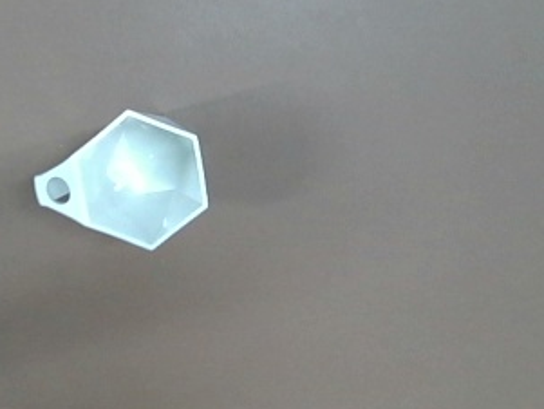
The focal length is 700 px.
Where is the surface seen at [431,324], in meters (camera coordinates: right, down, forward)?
(0.119, 0.091, 0.552)

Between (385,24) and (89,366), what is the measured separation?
1.102 ft

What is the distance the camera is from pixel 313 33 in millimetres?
496

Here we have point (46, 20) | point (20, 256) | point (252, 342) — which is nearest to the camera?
point (46, 20)

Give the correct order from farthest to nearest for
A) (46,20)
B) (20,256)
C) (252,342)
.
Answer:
1. (252,342)
2. (20,256)
3. (46,20)

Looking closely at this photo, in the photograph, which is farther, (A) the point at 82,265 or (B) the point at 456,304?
(B) the point at 456,304

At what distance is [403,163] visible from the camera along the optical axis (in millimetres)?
523

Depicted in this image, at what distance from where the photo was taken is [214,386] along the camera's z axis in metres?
0.545

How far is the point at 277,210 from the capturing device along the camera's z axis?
521mm

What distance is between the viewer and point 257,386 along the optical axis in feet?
1.799

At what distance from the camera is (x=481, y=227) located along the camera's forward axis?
1.770 feet

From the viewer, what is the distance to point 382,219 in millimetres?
530

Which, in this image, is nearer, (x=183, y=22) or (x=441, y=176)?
(x=183, y=22)

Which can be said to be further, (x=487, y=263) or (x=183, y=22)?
(x=487, y=263)

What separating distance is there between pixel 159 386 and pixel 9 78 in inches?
10.18

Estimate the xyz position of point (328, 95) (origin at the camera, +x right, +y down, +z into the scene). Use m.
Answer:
(0.039, -0.078, 0.507)

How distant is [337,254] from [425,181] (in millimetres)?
83

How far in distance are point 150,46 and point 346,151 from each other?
6.27 inches

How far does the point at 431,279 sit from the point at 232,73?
0.705ft

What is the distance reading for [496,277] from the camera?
549mm

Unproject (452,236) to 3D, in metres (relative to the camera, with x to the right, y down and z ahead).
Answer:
(0.132, 0.023, 0.539)

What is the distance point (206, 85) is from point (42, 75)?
4.63 inches

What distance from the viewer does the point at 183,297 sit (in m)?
0.528
